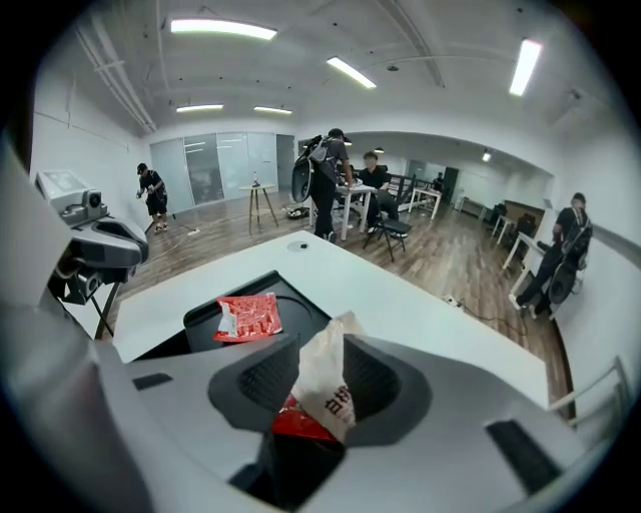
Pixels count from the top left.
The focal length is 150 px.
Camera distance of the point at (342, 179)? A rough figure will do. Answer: 1916 millimeters.
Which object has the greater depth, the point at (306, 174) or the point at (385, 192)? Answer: The point at (385, 192).
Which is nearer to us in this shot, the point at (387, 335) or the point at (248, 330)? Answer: The point at (248, 330).
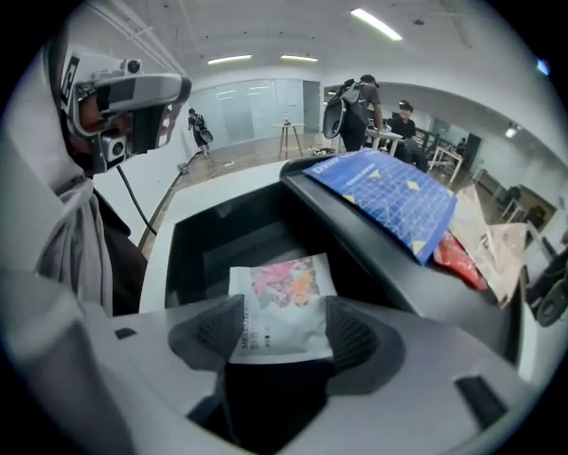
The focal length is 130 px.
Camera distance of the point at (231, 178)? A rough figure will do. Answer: 316 millimeters.
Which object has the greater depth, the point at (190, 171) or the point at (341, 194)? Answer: The point at (190, 171).
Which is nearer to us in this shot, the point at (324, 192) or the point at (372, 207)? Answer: The point at (372, 207).
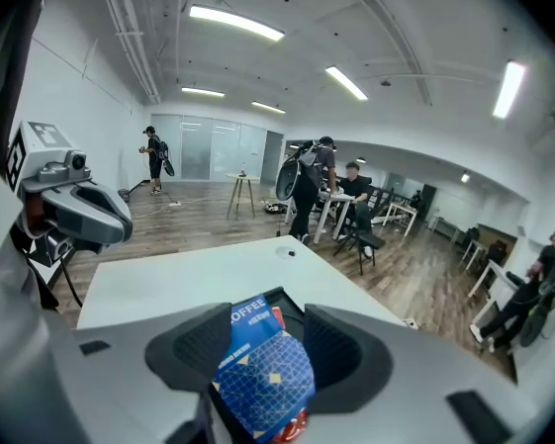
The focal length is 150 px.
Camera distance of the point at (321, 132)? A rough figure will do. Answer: 4556 millimeters.
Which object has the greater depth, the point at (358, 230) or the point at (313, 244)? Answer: The point at (313, 244).
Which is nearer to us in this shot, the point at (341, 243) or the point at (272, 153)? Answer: The point at (341, 243).
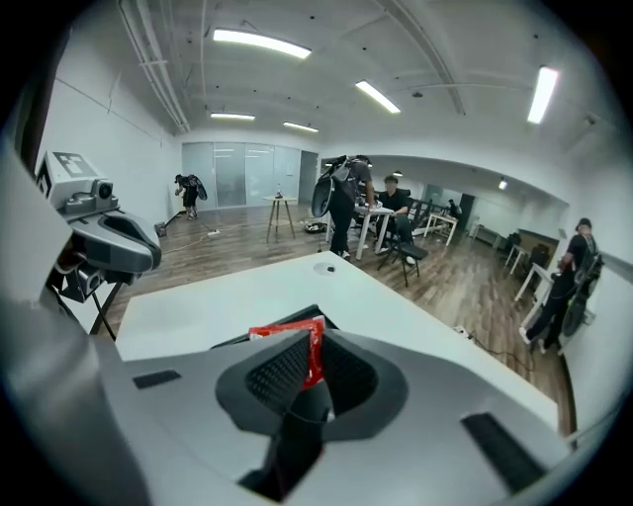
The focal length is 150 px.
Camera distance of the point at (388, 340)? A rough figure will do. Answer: 230 millimeters.
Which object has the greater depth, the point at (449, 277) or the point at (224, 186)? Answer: The point at (224, 186).
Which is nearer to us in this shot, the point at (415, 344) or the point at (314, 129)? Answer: The point at (415, 344).
